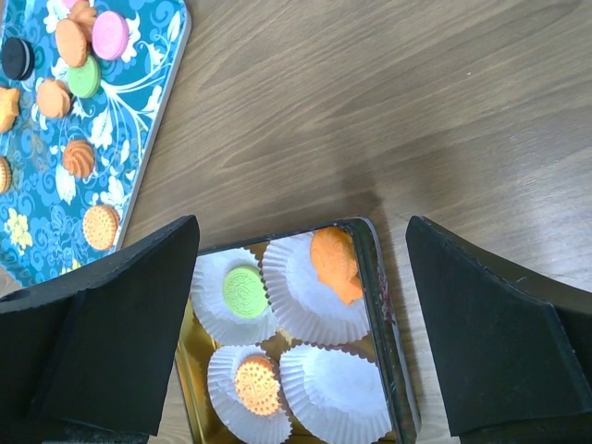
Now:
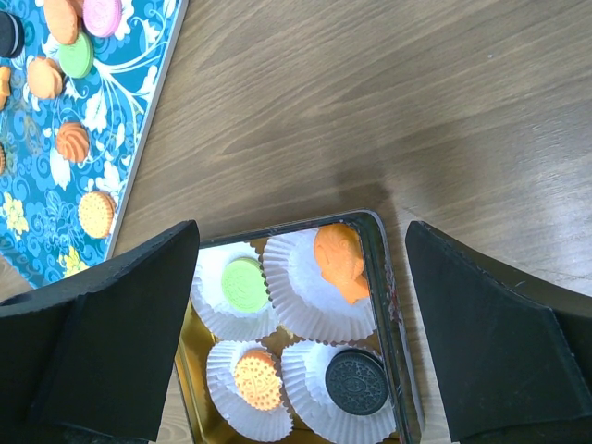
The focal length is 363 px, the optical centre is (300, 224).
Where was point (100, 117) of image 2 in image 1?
[106, 134]
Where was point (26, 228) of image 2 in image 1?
[30, 243]
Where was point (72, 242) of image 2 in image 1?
[76, 255]
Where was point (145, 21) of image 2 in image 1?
[151, 45]
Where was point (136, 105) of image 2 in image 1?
[141, 123]
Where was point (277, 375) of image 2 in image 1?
[275, 378]
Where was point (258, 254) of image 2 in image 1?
[258, 260]
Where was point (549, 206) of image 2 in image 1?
[529, 209]
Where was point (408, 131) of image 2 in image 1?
[397, 143]
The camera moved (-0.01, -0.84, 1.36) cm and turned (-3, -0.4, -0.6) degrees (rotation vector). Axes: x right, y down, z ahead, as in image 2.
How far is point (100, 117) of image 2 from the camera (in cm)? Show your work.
Same point in image 1: (106, 134)
Lens distortion: small
Without the rotation = (106, 134) rotated by (3, 0.4, 0.6) degrees = (107, 112)
Disparity in x = 107 - 100 = 7 px, too small to triangulate
Estimated depth ≈ 34.3 cm
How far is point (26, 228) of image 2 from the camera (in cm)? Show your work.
Same point in image 1: (30, 243)
Lens distortion: small
Without the rotation = (30, 243) rotated by (3, 0.4, 0.6) degrees = (34, 221)
Disparity in x = 34 - 26 = 8 px, too small to triangulate
Estimated depth ≈ 42.9 cm
